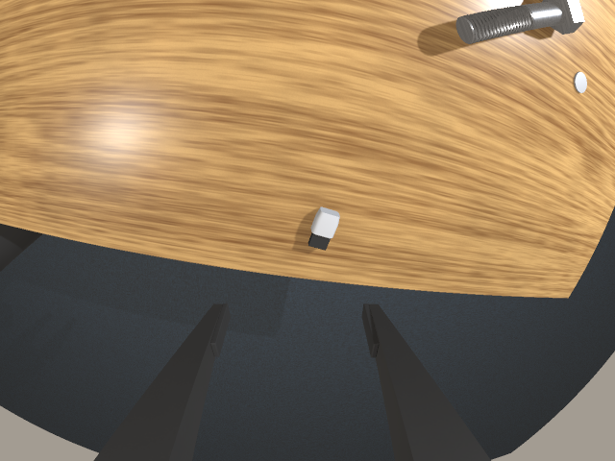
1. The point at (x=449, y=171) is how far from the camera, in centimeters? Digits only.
20.5
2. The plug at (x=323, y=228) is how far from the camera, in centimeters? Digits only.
20.9
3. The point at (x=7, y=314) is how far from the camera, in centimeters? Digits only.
146.1
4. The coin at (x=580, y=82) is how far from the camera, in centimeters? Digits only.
16.6
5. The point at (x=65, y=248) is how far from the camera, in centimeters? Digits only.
123.7
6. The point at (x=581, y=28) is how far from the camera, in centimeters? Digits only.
14.4
